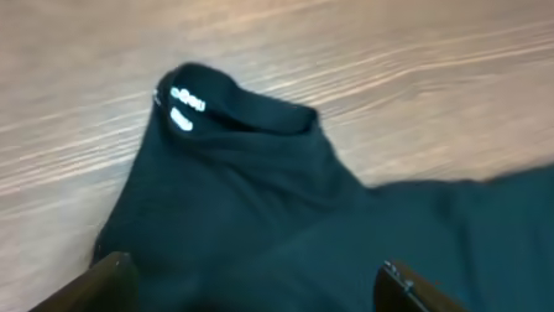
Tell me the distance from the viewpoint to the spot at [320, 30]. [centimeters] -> Approximately 33.6 centimeters.
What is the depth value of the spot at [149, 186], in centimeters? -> About 27.4 centimeters.
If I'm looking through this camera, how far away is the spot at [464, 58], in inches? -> Roughly 14.4 inches from the viewpoint.
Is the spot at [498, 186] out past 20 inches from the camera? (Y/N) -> N
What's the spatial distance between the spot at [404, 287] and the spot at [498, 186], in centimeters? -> ~30.8 centimeters
